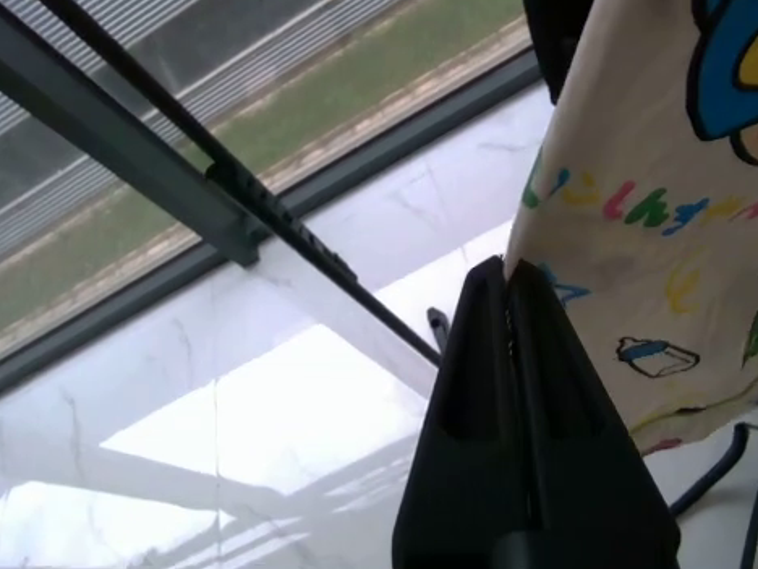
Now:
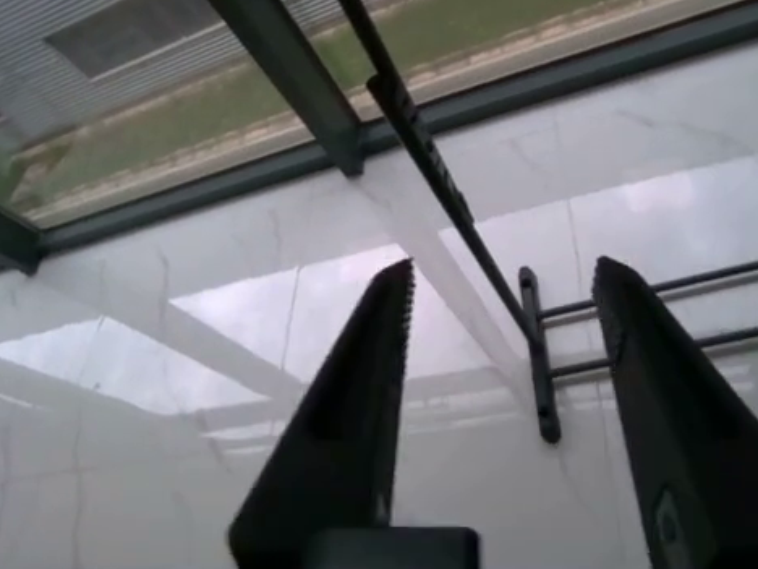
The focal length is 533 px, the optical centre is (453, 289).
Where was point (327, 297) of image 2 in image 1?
[251, 390]
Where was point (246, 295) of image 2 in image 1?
[168, 412]
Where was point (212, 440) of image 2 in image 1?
out of view
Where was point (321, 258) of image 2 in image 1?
[237, 353]
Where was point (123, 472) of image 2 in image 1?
out of view
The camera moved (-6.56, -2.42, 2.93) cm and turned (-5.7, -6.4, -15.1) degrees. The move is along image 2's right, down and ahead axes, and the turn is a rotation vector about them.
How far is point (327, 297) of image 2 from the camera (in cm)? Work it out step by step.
Match in image 1: (251, 390)
Lens distortion: small
With the camera's turn undone = (251, 390) rotated by (5.7, 6.4, 15.1) degrees = (306, 288)
Parallax in x = 306 - 327 = -21 px
Pixels from centre = 306 - 453 = -147 px
Depth = (focal length * move right - pixels from centre * move ahead) / parallax = (533 * (-6.56) - (-147) * 2.93) / (-21) = (-3496.48 - (-430.71)) / (-21) = -3065.77 / (-21) = 146.0 cm
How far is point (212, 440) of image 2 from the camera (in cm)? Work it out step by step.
Match in image 1: out of view, so can't triangulate
Estimated depth: about 135.1 cm
